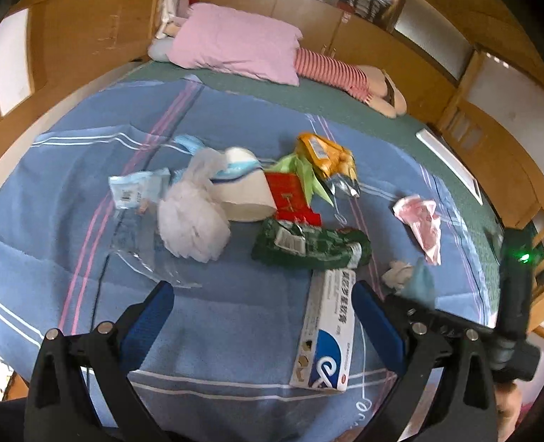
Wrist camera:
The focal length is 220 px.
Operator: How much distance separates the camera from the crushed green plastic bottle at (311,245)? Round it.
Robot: About 21 centimetres.
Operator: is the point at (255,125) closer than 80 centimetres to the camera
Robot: Yes
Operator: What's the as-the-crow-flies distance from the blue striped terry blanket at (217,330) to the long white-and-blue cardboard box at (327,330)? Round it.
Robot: My estimate is 10 centimetres.
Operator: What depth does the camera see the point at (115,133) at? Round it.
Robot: Depth: 28 centimetres.
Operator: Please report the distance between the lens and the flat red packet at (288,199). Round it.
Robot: Depth: 26 centimetres.
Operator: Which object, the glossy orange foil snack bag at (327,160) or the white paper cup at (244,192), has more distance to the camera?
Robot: I think the glossy orange foil snack bag.
